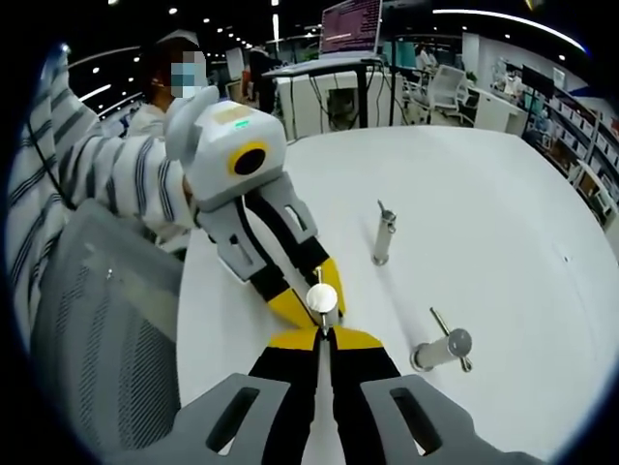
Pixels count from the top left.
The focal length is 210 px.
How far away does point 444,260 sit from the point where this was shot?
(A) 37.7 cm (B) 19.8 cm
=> B
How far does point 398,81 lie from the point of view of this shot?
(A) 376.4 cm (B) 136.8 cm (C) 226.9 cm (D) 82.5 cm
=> B
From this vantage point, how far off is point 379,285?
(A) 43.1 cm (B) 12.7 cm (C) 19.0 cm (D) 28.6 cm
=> C
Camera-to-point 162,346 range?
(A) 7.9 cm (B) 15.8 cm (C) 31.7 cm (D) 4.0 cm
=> B
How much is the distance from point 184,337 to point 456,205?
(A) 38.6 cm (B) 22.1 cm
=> A
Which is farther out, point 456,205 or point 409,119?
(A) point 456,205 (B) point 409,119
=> B
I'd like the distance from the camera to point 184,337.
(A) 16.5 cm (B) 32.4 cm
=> A
